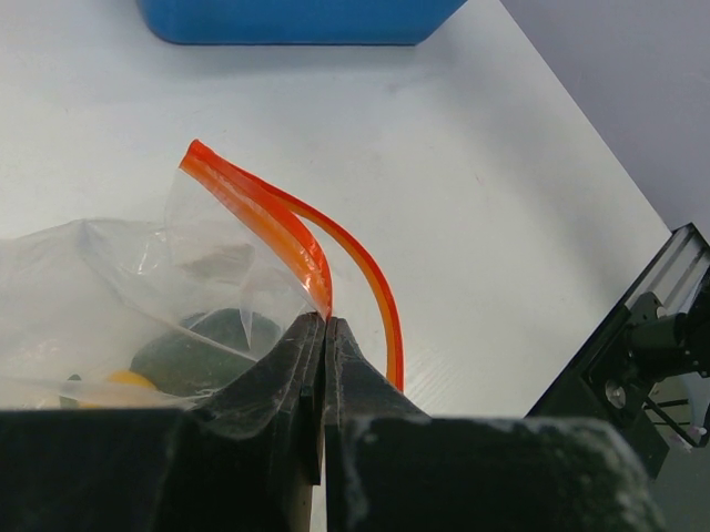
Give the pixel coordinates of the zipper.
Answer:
(254, 205)

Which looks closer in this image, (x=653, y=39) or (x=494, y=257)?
(x=494, y=257)

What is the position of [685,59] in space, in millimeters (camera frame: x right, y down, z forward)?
(428, -268, 633)

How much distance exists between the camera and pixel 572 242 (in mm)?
581

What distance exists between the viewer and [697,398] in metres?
0.567

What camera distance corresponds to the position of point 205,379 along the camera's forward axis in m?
0.305

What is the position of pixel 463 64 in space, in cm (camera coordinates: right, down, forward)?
(13.7, -25.6, 61.8)

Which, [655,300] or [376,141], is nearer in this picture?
[376,141]

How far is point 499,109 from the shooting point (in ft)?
2.025

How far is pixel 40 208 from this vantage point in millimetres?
315

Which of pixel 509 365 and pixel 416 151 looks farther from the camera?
pixel 416 151

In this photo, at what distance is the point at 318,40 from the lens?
1.623 ft

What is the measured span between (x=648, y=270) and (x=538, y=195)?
0.191 meters

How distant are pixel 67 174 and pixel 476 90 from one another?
476mm

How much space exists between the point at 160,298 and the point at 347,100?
0.933 ft

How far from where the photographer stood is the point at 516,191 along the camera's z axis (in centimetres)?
56.6

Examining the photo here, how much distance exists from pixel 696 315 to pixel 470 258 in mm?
223

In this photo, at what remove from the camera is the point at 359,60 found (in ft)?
1.724
